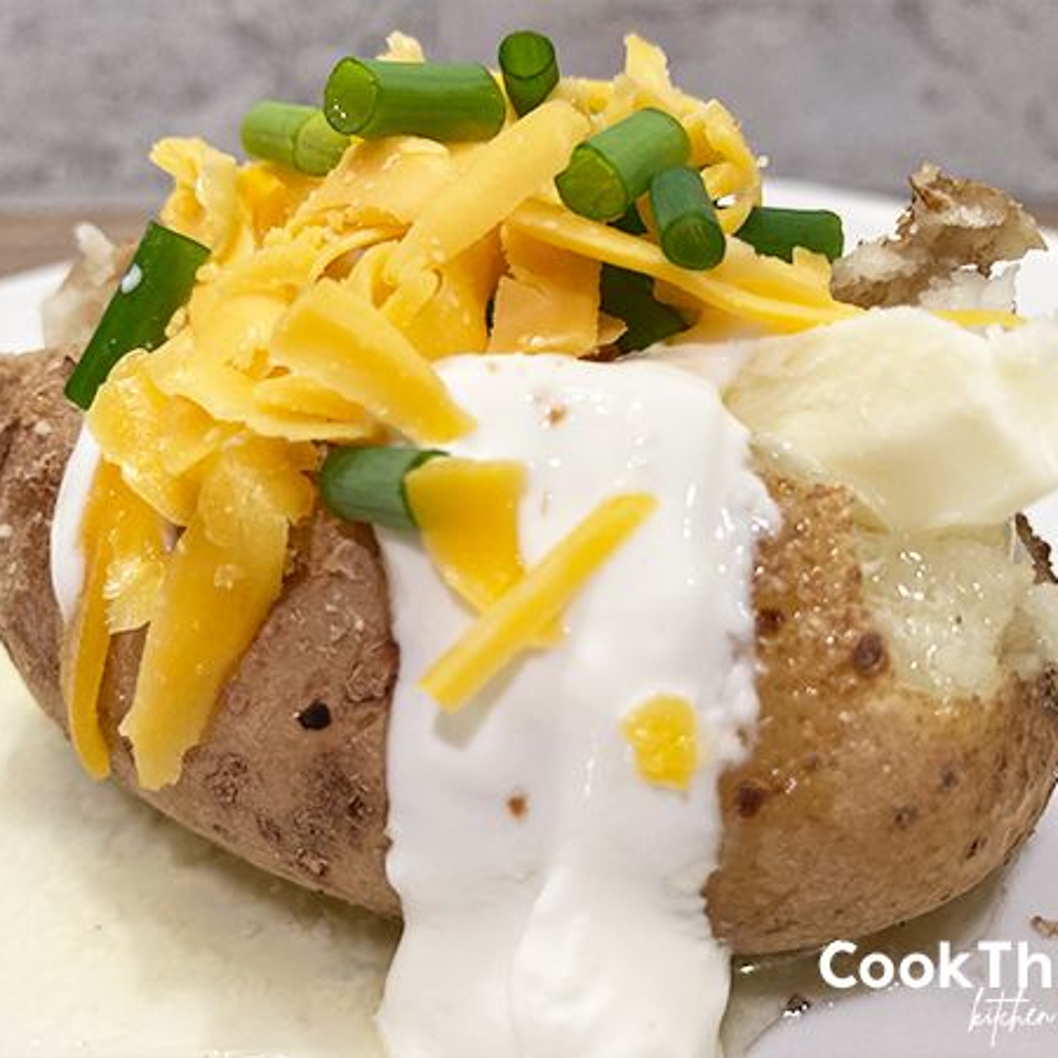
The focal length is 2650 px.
Query: So how far is the baked potato at pixel (325,697) from the butter pat at pixel (920,412)?
Result: 0.062 m
Query: Find the distance between the yellow cheese shred at pixel (210,600) and pixel (817,603).
Result: 0.057 m
Query: In this picture, how far from the camera is the yellow cheese shred at pixel (210,600)?
Result: 0.250 m
Query: Checking: how far is the baked potato at pixel (325,697) from my camera right now?
Result: 0.250 m
Query: Give me the range from the camera to the chopped green onion at pixel (139,306).
Result: 0.269 m
Query: dist pixel (356,245) to the chopped green onion at pixel (139,306)?
Result: 0.025 m
Query: How far off is pixel (356,245) from whoever took this picture?
Result: 0.259 m
Query: Find the distance between pixel (746,530) and pixel (807,722).
Result: 0.019 m
